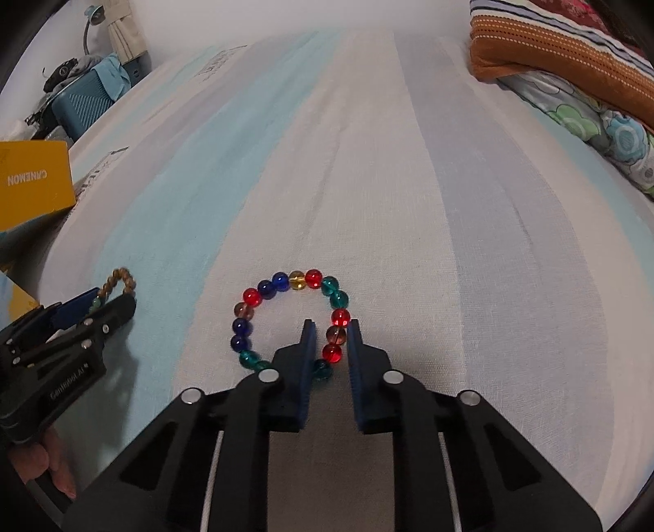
Please determine whether the spot at (435, 332) is closer to the camera than the spot at (435, 129). Yes or no?
Yes
Please determine whether the spot at (450, 235) is closer to the camera than the spot at (352, 337). Yes or no?
No
Please determine whether the spot at (281, 467) is closer to the camera than the spot at (351, 233). Yes or no?
Yes
Depth reading at the spot at (365, 348)? Measure in cm.
Somewhere near 9.6cm.
Please give distance of the spot at (435, 332) from the spot at (351, 233). Measure in cm.
About 7.7cm.
Could you tell me how far apart the spot at (352, 337) and the spot at (281, 467) really are? Measure in cm.
approx 7.2cm
how far away is the spot at (435, 129) from the spot at (450, 235)
Measure in cm.
Straight line: 16.8cm.
